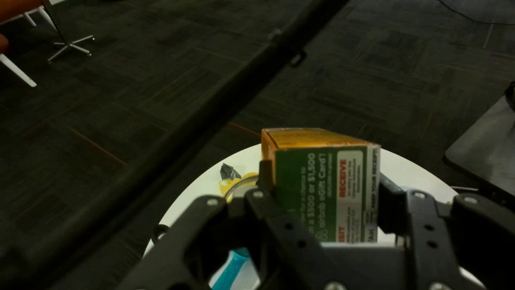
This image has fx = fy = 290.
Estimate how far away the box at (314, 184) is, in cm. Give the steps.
Real size ≈ 4.9 cm
Opposite edges: (272, 183), (377, 187)
Size in the image = √((377 - 272)² + (187 - 183)²) = 105 px
Depth = focal length · real size / size in the image = 290 · 4.9 / 105 = 13.5 cm
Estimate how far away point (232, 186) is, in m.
0.576
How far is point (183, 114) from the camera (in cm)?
200.7
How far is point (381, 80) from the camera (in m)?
2.080
